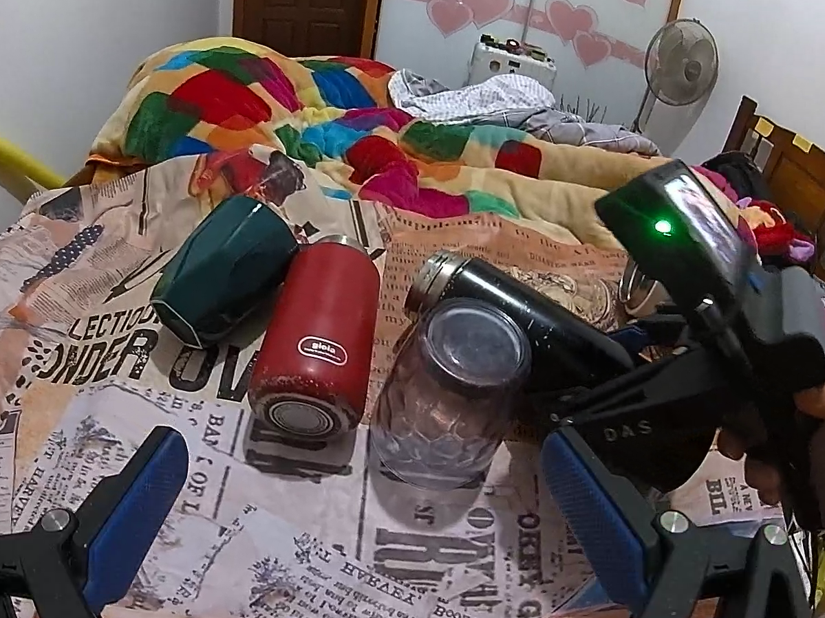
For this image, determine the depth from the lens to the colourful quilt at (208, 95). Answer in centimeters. Somewhere near 59.5 centimeters.
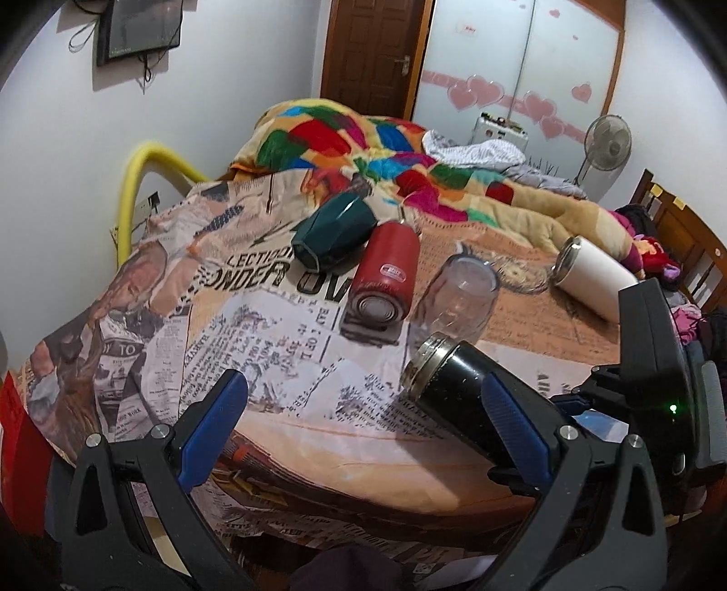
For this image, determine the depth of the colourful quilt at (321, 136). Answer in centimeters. Somewhere near 65.7 centimeters.
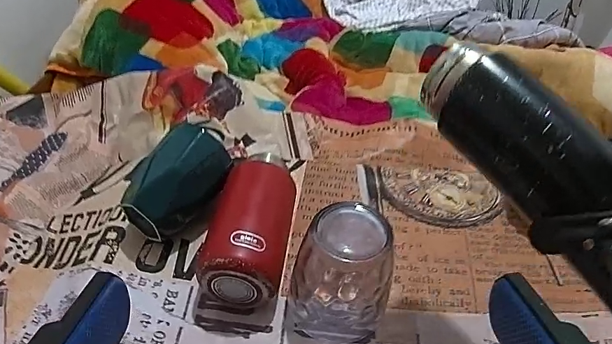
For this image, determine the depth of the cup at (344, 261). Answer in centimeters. Somewhere near 24.5 centimeters.
